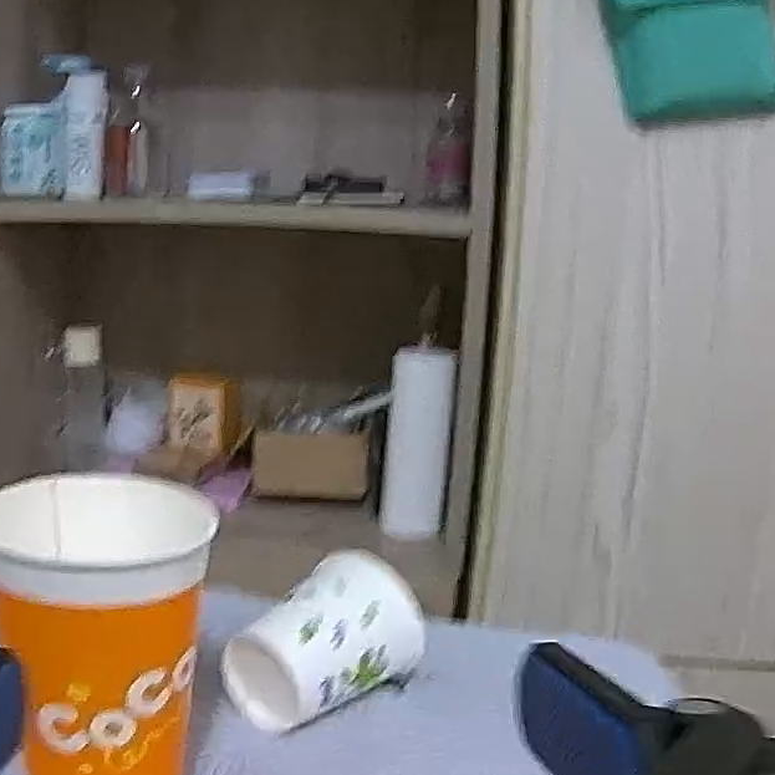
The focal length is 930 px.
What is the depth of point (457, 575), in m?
0.846
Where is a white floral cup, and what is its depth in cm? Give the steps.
Location: (325, 642)
Edge pixels: (248, 720), (407, 582)
Span in the image = √((407 - 248)² + (720 - 582)²) = 211 px
Real span ≈ 10.5 cm
Distance = focal length · real span / span in the image = 930 · 10.5 / 211 = 46.3 cm
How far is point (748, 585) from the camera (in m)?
0.735
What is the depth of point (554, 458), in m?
0.743
